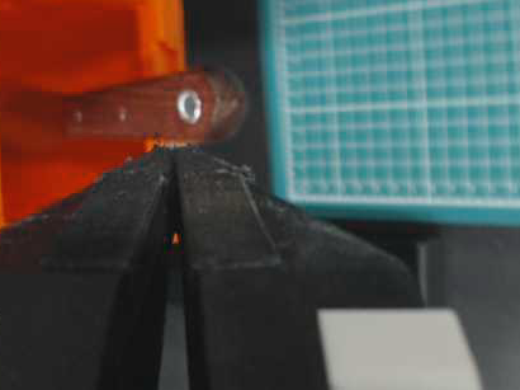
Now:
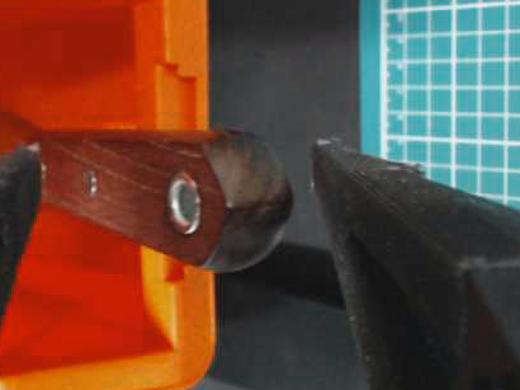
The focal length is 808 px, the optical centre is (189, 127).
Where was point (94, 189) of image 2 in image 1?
[122, 116]
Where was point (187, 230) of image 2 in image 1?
[191, 122]
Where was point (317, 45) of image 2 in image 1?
[234, 50]
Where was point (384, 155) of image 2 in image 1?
[287, 126]
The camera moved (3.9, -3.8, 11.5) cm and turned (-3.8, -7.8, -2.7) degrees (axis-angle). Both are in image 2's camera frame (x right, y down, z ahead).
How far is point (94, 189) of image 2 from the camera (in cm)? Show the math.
Match in image 1: (122, 116)
Lens distortion: small
With the camera's turn undone = (122, 116) rotated by (3.8, 7.8, 2.7) degrees = (234, 62)
Disparity in x = 234 − 94 = 140 px
Pixels from centre = 234 − 189 = 45 px
Depth = (focal length × move right − pixels from centre × move ahead) ÷ disparity = (808 × 3.9 − 45 × 11.5) ÷ 140 = (3151.2 − 517.5) ÷ 140 = 2633.7 ÷ 140 = 18.8 cm
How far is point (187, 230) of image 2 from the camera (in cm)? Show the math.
Match in image 1: (191, 122)
Lens distortion: small
With the camera's turn undone = (191, 122) rotated by (3.8, 7.8, 2.7) degrees = (303, 71)
Disparity in y = 71 − 230 = -159 px
Pixels from centre = 71 − 127 = -56 px
Depth = (focal length × move down − pixels from centre × move ahead) ÷ disparity = (808 × (-3.8) − (-56) × 11.5) ÷ (-159) = (-3070.4 − (-644)) ÷ (-159) = -2426.4 ÷ (-159) = 15.3 cm
